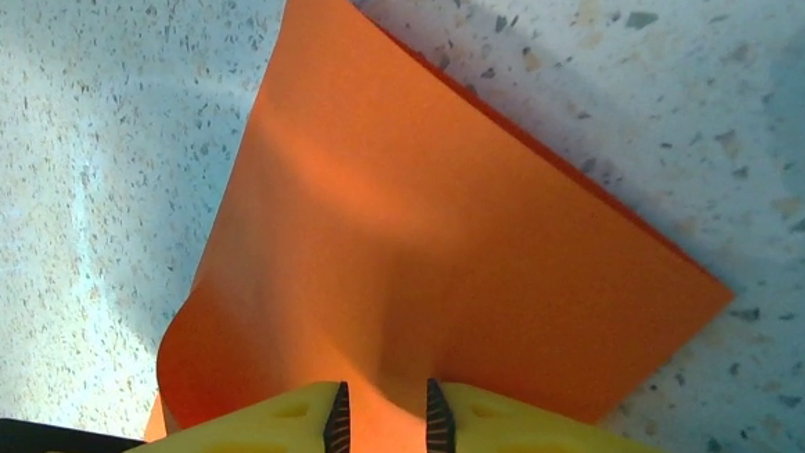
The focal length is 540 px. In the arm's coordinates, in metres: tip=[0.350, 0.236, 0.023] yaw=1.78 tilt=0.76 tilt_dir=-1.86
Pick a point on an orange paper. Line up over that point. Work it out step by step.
Orange paper: at (401, 241)
Where the gripper would land: (407, 396)
Gap right in the image ≈ 0.000 m
Gap up in the image ≈ 0.029 m
Image right, in the arm's axes = (cos(yaw), sin(yaw)) = (cos(1.78), sin(1.78)) = (-0.208, 0.978)
Image up, in the arm's axes = (-sin(yaw), cos(yaw)) = (-0.978, -0.208)
Move = gap right × image right + gap up × image up = 0.000 × (-0.208, 0.978) + 0.029 × (-0.978, -0.208) = (-0.028, -0.006) m
Goal = tip + move = (0.350, 0.236) + (-0.028, -0.006) = (0.322, 0.230) m
Distance to move = √((-0.028)² + (-0.006)²) = 0.029 m
Lined up before moving (within 0.02 m)? 0.029 ≥ 0.02, so no
